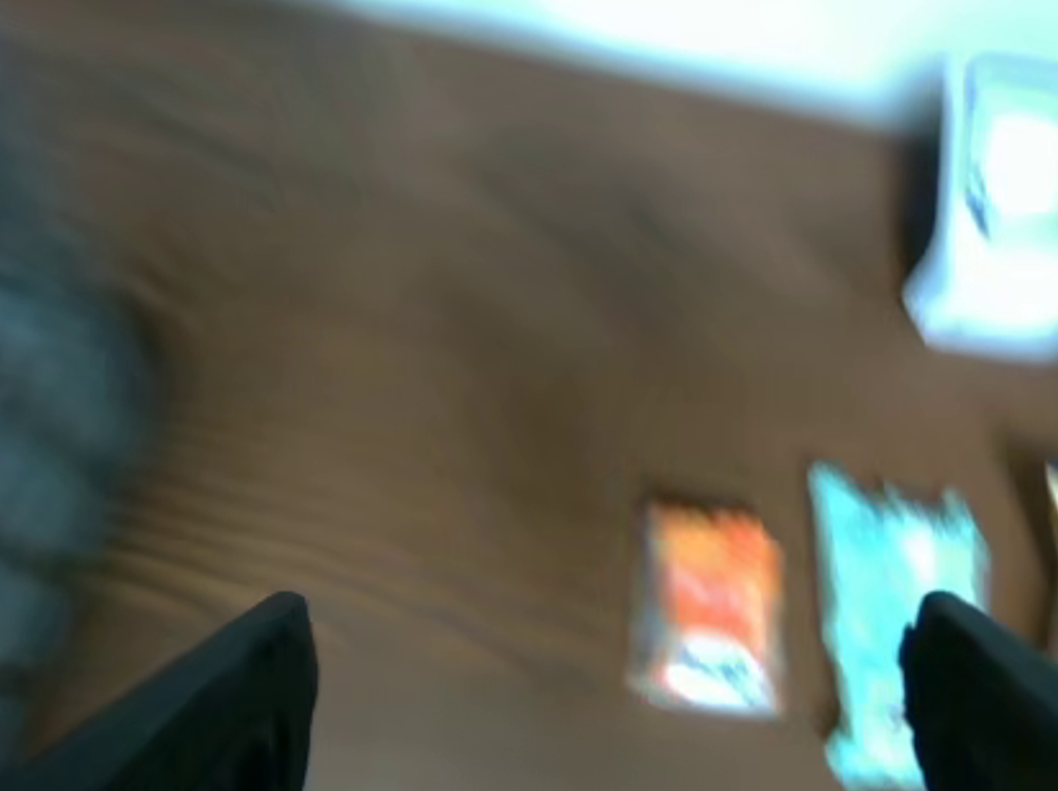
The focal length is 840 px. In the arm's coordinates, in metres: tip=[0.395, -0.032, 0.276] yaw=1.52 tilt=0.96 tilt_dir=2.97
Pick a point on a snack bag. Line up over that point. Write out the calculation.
Snack bag: at (708, 666)
Spot straight below the gripper: (486, 748)
Error right in the image: about 0.086 m
Error up in the image: about 0.029 m
Image right, in the arm's axes = (cos(yaw), sin(yaw)) = (cos(1.52), sin(1.52)) = (0.051, 0.999)
Image up, in the arm's axes = (-sin(yaw), cos(yaw)) = (-0.999, 0.051)
Move = error right * image right + error up * image up = 0.086 * (0.051, 0.999) + 0.029 * (-0.999, 0.051) = (-0.025, 0.087) m
Goal = tip + move = (0.395, -0.032) + (-0.025, 0.087) = (0.370, 0.055) m
Distance to move = sqrt((-0.025)^2 + 0.087^2) = 0.091 m
Lined up already (within 0.02 m)? 0.091 >= 0.02, so no
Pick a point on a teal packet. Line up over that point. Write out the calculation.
Teal packet: at (900, 549)
Spot straight below the gripper: (486, 748)
Error right in the image: about 0.175 m
Error up in the image: about 0.080 m
Image right, in the arm's axes = (cos(yaw), sin(yaw)) = (cos(1.52), sin(1.52)) = (0.051, 0.999)
Image up, in the arm's axes = (-sin(yaw), cos(yaw)) = (-0.999, 0.051)
Move = error right * image right + error up * image up = 0.175 * (0.051, 0.999) + 0.080 * (-0.999, 0.051) = (-0.071, 0.179) m
Goal = tip + move = (0.395, -0.032) + (-0.071, 0.179) = (0.324, 0.147) m
Distance to move = sqrt((-0.071)^2 + 0.179^2) = 0.193 m
Lined up already (within 0.02 m)? 0.193 >= 0.02, so no
